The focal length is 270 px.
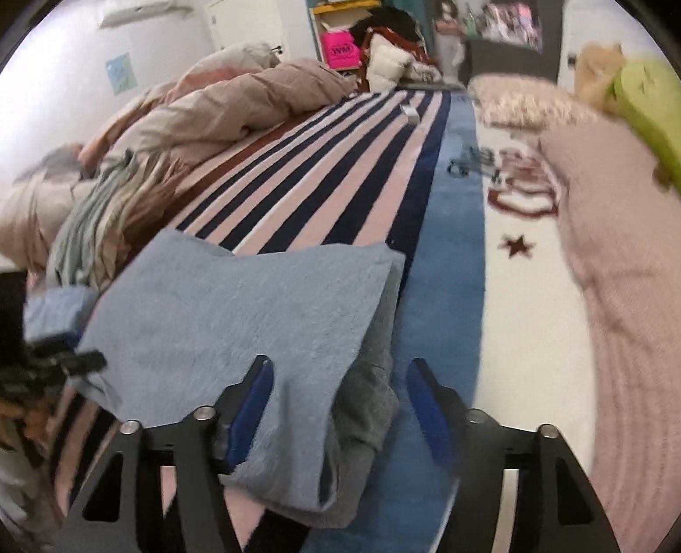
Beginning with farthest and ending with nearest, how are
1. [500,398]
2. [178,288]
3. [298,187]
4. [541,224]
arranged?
[298,187] → [541,224] → [178,288] → [500,398]

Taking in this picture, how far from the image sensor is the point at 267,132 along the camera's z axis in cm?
68.0

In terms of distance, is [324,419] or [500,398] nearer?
[324,419]

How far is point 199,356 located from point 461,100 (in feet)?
3.14

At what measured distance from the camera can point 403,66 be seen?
4.072ft

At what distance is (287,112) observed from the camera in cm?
70.5

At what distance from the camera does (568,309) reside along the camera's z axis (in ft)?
0.52

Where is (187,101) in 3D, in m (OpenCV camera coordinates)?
(-0.391, -0.463, 0.505)

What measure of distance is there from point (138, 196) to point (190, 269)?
0.26 metres

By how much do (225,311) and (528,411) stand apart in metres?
0.22

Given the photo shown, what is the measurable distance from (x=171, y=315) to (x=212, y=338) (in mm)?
52

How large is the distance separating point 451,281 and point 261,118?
697 millimetres

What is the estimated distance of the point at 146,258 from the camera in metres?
0.23

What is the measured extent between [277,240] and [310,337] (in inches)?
6.67

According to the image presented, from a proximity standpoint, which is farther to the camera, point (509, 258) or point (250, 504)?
point (509, 258)

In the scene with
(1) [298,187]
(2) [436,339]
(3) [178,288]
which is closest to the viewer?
(2) [436,339]

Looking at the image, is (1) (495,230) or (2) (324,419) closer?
(2) (324,419)

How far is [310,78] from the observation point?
2.196ft

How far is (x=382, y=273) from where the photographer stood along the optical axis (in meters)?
0.18

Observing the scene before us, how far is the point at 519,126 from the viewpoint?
1.408 feet

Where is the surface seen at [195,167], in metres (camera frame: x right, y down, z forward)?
(-0.371, -0.287, 0.587)

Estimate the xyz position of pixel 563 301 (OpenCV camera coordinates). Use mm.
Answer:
(183, 17, 165)

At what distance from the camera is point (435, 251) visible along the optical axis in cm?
23.8
